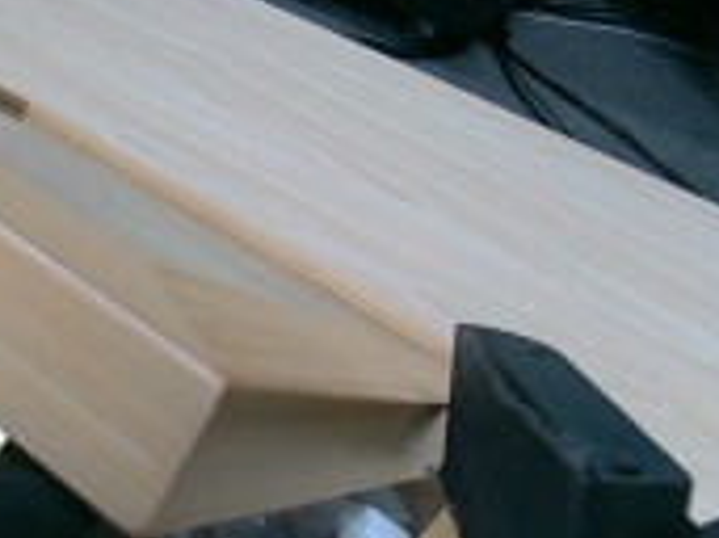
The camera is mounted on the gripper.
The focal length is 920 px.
> How far is the point at (224,145) from where the picture was taken?
~19.0 inches
> From the camera's point of view, which is nearer: the point at (464,140) or the point at (262,527)?
the point at (262,527)
> Between the point at (565,531) and the point at (464,140), how far is it?
~18.1 inches
> Which of the point at (628,233) and the point at (565,531) is the camera farther from?
the point at (628,233)
> What is the depth value of the point at (346,447)?
~3.5 inches
> What is the depth value of the point at (212,48)?
~21.8 inches
